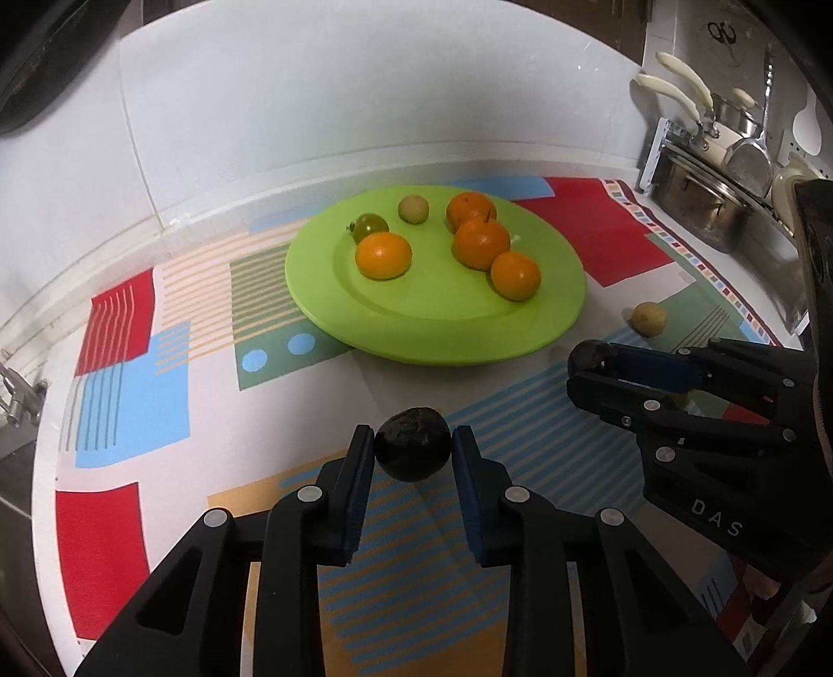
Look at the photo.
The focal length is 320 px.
Input: Getting the small yellow fruit seen at x=649, y=318 to the orange seen at x=383, y=254 means moving it which way on screen, right or left?
[A] right
[B] left
Output: [B] left
Input: To get to the small yellow fruit seen at x=649, y=318 in this view, which way must the green plate seen at x=441, y=313 slide, left or right?
[A] right
[B] left
Output: [A] right
Input: With an aperture of 2.8 inches, is the gripper wide enough for the orange seen at x=383, y=254?
[A] No
[B] Yes
Output: [B] Yes
